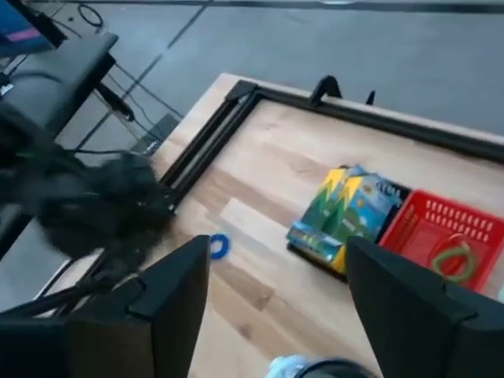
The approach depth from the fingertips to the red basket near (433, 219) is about 12.6 in.
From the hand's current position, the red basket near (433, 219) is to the right.
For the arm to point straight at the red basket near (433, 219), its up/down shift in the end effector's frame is 5.6 in down.
